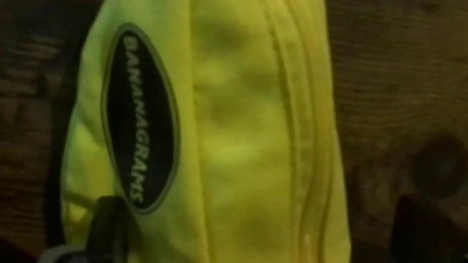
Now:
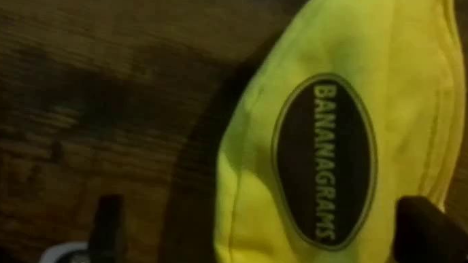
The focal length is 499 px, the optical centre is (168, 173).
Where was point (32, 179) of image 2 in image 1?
[18, 119]
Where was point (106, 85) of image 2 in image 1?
[87, 7]
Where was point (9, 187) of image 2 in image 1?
out of view
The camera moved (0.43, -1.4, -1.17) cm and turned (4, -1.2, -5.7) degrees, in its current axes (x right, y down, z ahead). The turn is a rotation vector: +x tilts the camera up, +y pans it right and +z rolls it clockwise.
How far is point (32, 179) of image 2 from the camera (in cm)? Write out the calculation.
Match in image 1: (18, 119)
Lens distortion: small
With the camera's turn undone = (18, 119) rotated by (-4, 1.2, 5.7) degrees = (34, 140)
Shift in y = 140 - 179 = -39 px
Pixels from centre = 140 - 173 = -33 px
Depth = (focal length · move down - pixels from centre · move ahead) / shift = (499 · (-1.4) - (-33) · (-1.17)) / (-39) = (-698.6 - 38.61) / (-39) = -737.21 / (-39) = 18.9 cm
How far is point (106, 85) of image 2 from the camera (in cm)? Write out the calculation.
Match in image 1: (87, 7)
Lens distortion: small
With the camera's turn undone = (87, 7) rotated by (-4, 1.2, 5.7) degrees = (114, 39)
Shift in y = 39 - 85 = -46 px
Pixels from centre = 39 - 173 = -134 px
Depth = (focal length · move down - pixels from centre · move ahead) / shift = (499 · (-1.4) - (-134) · (-1.17)) / (-46) = (-698.6 - 156.78) / (-46) = -855.38 / (-46) = 18.6 cm
